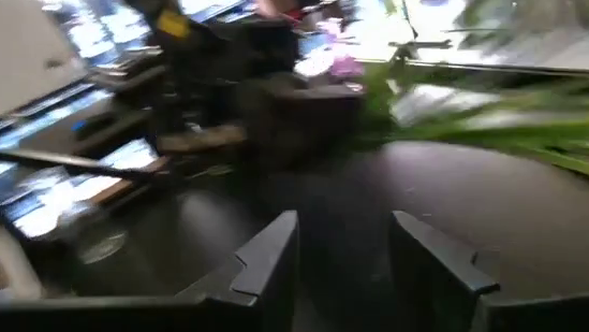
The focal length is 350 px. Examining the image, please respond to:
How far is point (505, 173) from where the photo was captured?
0.363 m

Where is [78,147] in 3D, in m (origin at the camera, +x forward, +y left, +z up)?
(0.912, 0.542, 0.046)

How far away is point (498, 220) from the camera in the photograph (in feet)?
1.040

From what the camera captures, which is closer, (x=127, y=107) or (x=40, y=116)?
(x=127, y=107)

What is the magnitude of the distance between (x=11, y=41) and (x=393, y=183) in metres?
3.008

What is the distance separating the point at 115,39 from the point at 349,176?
2879 mm

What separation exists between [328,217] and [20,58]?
294.9 cm

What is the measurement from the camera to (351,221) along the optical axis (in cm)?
39.6

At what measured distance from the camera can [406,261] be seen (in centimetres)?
8.8

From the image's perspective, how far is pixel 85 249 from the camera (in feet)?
1.776

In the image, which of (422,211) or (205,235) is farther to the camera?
(205,235)

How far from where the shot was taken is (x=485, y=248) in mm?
300

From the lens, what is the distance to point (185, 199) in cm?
60.1

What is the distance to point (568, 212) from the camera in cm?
29.5

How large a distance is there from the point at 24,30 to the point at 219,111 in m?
2.980

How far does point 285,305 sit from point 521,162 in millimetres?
383

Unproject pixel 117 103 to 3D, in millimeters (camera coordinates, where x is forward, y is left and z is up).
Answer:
(1076, 527, 186)

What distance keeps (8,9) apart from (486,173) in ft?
10.258

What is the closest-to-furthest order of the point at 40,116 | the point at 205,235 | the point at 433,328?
the point at 433,328, the point at 205,235, the point at 40,116

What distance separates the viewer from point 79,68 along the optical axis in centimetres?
270.0

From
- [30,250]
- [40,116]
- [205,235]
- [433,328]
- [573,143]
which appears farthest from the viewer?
[40,116]

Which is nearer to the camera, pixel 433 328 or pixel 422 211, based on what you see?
pixel 433 328

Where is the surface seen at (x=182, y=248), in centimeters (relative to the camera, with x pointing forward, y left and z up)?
(48.3, 15.1, -11.2)
